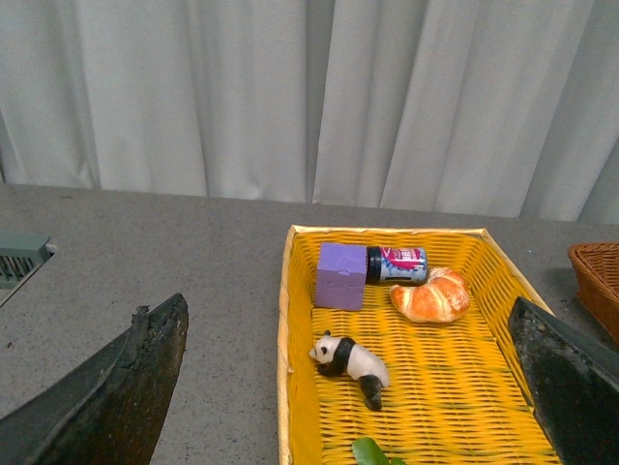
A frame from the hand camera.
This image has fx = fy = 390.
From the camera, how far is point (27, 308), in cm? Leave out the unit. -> 47.0
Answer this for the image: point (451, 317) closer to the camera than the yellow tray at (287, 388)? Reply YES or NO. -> NO
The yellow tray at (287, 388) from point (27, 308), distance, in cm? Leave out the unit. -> 36.3
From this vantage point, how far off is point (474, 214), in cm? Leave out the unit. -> 72.9
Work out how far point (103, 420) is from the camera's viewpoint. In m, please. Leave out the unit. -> 0.066
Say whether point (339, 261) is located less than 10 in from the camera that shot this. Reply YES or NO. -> NO
